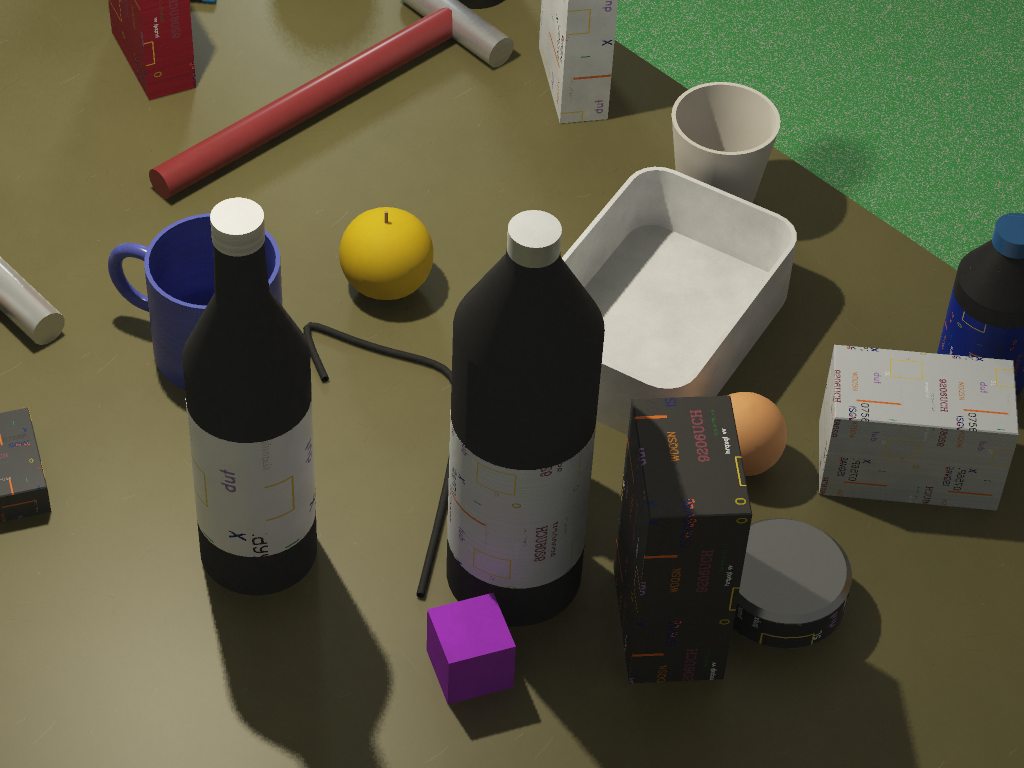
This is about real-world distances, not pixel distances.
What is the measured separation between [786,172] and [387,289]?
1.115 feet

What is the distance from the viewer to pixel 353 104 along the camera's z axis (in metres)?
1.881

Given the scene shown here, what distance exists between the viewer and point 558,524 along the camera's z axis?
1487mm

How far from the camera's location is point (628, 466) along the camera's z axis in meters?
1.491

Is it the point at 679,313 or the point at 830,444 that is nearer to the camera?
the point at 830,444

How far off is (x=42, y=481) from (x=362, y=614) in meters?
0.228

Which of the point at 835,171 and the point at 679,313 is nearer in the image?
the point at 679,313

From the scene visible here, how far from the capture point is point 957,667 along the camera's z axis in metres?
1.544

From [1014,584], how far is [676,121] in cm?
41.8

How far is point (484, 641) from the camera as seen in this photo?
149.1 centimetres

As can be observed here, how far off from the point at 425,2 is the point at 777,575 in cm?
62.4

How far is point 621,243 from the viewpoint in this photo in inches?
70.29

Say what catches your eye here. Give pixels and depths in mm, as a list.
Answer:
- bottle (250, 419): 1435 mm

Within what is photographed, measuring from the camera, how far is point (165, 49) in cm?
184.6

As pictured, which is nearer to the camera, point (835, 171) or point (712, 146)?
point (712, 146)

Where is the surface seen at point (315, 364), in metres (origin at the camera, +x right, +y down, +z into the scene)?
(-0.137, -0.014, 1.693)

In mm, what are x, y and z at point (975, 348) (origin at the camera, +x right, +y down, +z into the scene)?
(313, -24, 1641)

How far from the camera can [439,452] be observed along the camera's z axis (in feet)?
5.407
